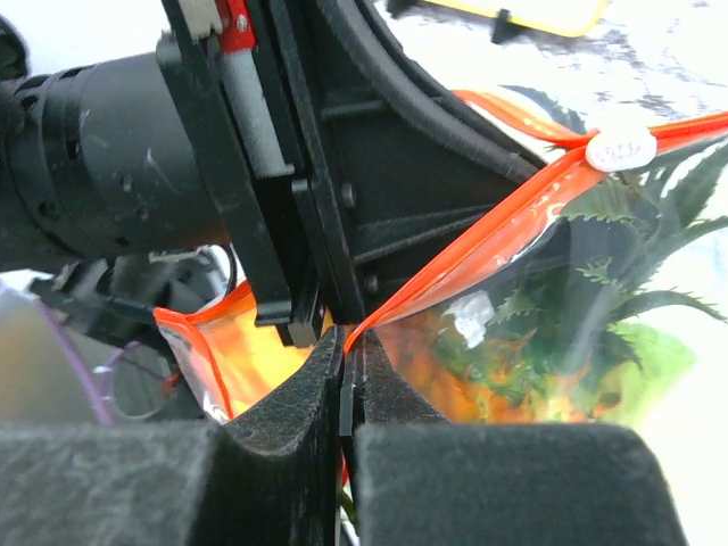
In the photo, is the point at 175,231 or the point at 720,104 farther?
the point at 720,104

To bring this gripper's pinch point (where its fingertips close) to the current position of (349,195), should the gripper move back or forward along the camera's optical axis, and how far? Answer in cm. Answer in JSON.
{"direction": "back", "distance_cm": 2.1}

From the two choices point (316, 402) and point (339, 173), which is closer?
point (316, 402)

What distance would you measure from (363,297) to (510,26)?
0.42m

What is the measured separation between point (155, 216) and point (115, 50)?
1.673 ft

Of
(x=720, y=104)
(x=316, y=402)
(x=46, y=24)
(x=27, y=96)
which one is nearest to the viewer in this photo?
(x=316, y=402)

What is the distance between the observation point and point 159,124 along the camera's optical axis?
4.75 inches

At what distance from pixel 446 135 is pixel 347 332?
59mm

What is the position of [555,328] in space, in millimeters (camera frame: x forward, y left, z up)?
(143, -56, -16)

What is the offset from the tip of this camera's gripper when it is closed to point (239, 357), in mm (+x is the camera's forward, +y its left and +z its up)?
(1, 34, -6)

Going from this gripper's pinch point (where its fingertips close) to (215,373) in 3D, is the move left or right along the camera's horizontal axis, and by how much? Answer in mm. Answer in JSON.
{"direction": "left", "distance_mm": 41}

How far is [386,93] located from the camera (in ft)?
0.36

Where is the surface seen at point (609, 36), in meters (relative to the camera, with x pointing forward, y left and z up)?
(0.439, -0.222, 0.213)

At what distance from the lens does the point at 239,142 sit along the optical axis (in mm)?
109

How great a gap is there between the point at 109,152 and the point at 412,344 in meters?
0.09

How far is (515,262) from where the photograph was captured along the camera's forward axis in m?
0.13

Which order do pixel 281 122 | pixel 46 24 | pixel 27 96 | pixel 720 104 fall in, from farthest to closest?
1. pixel 46 24
2. pixel 720 104
3. pixel 27 96
4. pixel 281 122

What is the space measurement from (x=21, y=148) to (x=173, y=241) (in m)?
0.04

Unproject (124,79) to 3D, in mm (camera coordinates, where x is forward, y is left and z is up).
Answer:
(125, 60, 49)

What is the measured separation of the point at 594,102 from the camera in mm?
414

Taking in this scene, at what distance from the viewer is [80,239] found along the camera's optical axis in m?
0.14

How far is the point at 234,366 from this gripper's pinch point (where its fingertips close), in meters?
0.04

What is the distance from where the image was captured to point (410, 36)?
54.4cm

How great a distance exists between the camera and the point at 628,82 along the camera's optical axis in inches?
16.12

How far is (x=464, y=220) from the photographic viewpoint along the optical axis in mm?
137

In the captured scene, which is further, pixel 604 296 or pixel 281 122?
pixel 604 296

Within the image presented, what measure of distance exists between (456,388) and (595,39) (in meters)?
0.43
